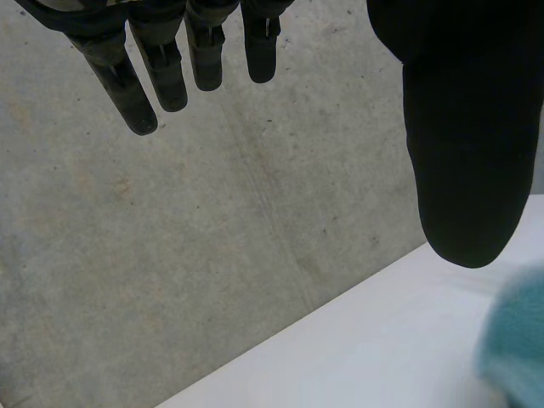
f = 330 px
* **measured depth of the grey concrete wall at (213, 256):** 680 millimeters
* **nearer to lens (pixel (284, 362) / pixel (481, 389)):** pixel (481, 389)
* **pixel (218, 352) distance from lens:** 683 millimeters
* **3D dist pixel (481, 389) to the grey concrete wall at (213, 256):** 481 millimeters
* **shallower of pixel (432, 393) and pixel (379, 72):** pixel (432, 393)
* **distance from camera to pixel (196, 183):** 668 millimeters
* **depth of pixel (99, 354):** 611 millimeters
